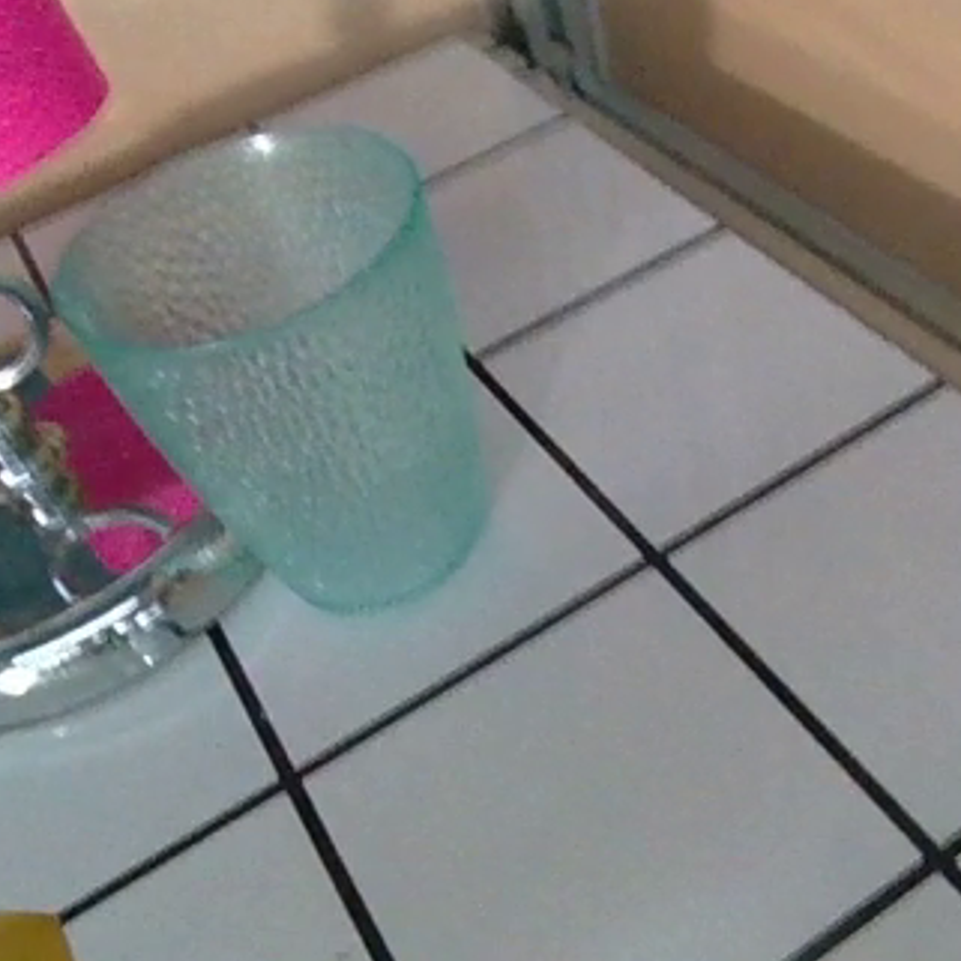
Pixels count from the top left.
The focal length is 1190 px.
[INFO] the cup near (x=252, y=294) actual length: 4 inches
[INFO] the cup near (x=252, y=294) - width: 3 inches
